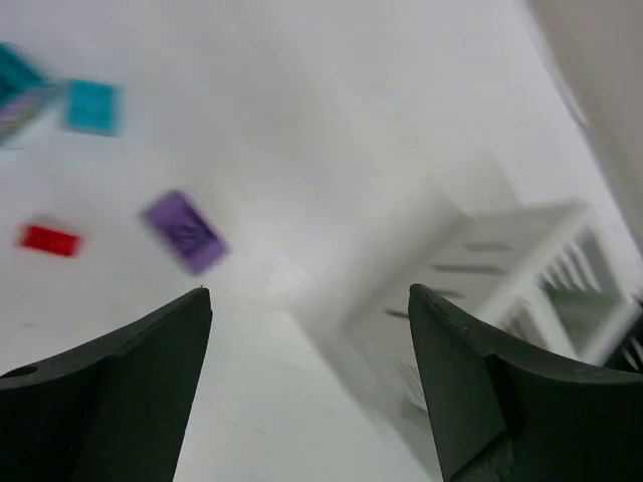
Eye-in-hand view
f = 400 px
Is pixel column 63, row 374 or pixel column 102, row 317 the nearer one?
pixel column 63, row 374
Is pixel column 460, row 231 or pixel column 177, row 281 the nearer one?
pixel column 177, row 281
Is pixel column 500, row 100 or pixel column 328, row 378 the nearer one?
pixel column 328, row 378
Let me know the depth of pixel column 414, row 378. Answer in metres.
approx. 0.294 metres
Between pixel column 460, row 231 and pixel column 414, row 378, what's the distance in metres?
approx. 0.166 metres
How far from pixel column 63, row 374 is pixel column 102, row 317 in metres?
approx. 0.239 metres
